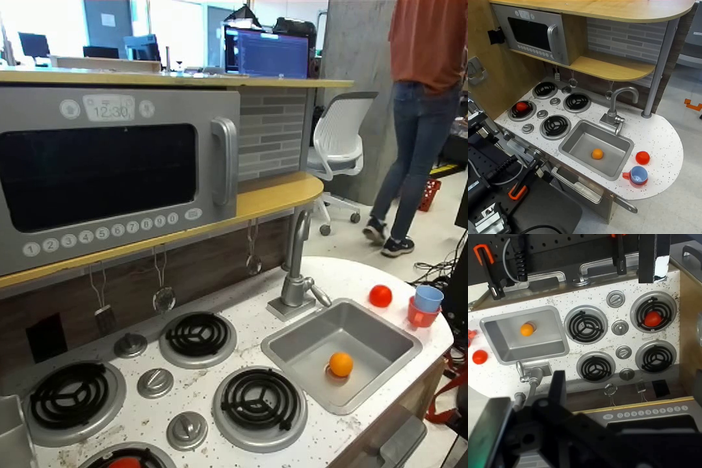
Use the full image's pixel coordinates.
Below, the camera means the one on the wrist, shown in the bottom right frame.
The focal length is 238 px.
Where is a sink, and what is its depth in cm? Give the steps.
Position in the image: (548, 332)
Edge pixels: (488, 343), (564, 328)
Span in the image = sqrt((564 - 488)^2 + (343 - 328)^2) = 77 px
Physical span: about 25.1 cm
Distance = focal length * physical span / span in the image = 238 * 25.1 / 77 = 77.6 cm
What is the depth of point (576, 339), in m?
0.741
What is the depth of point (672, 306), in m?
0.697
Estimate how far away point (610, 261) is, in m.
0.736
